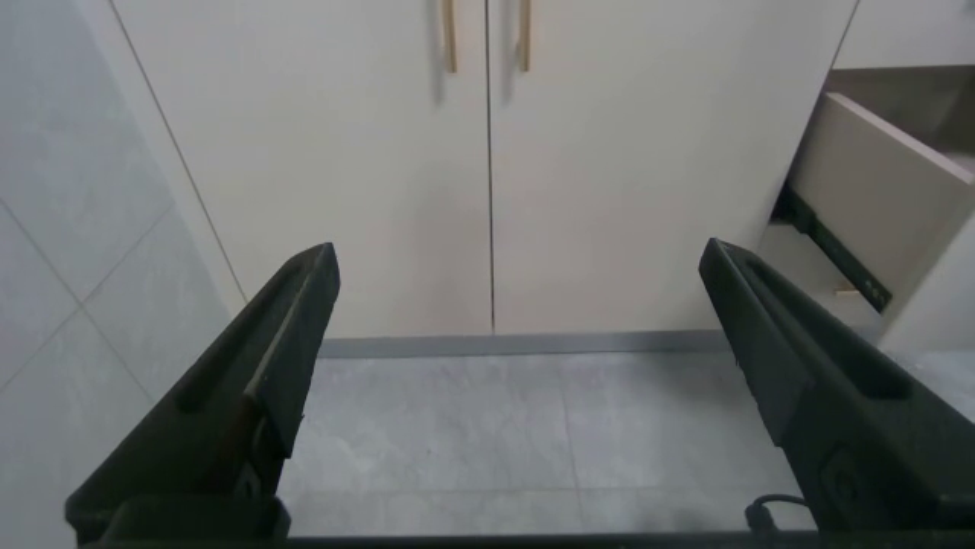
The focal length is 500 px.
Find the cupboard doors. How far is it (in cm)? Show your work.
Pixel: (610, 154)
Edges: (491, 166), (788, 166)
Size in pixels = 788 - 491 = 297 px
Real size ≈ 40.8 cm
Distance = focal length * real size / size in pixels = 500 * 40.8 / 297 = 68.7 cm
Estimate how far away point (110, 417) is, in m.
0.59
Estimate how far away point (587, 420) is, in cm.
90.2
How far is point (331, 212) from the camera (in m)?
0.72
